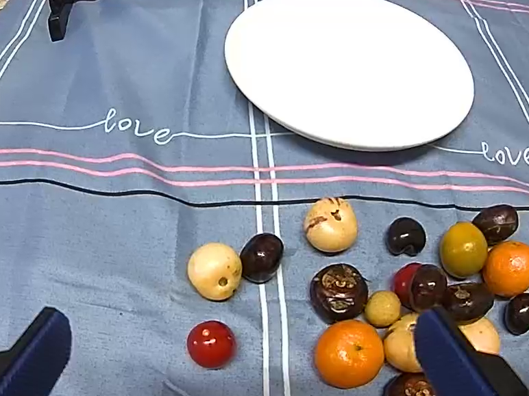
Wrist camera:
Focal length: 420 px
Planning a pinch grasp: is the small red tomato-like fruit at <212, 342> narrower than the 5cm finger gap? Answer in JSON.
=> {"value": true}
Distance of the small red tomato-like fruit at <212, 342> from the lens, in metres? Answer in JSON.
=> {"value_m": 0.248}
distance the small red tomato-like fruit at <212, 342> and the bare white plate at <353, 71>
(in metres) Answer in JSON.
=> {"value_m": 0.309}
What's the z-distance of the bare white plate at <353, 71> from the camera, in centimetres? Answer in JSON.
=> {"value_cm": 41.9}
